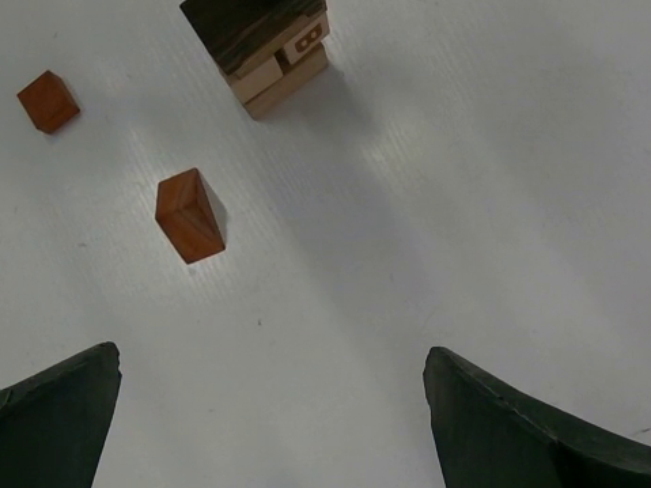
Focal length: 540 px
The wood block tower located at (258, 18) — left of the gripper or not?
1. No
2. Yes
2. Yes

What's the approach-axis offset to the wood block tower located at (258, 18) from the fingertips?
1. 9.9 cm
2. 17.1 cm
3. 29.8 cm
2. 17.1 cm

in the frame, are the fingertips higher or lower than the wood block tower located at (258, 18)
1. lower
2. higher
1. lower

